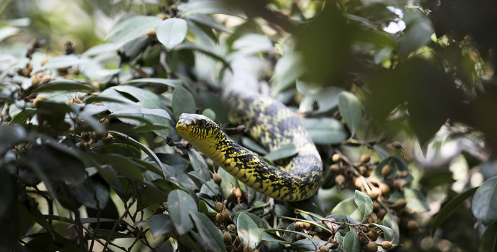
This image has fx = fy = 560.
- Can the hand, opened 1.5 cm, get around the sunlit leaf @ (181, 210)?
- Nope.
- How long would the green leaf @ (63, 86) be if I held it up to a ruler?
- 6 cm.
- Looking at this picture, how long is the sunlit leaf @ (181, 210)?
- 4 cm.
- Tell me how far it is between the sunlit leaf @ (181, 210) and the green leaf @ (63, 86).
- 19 cm.
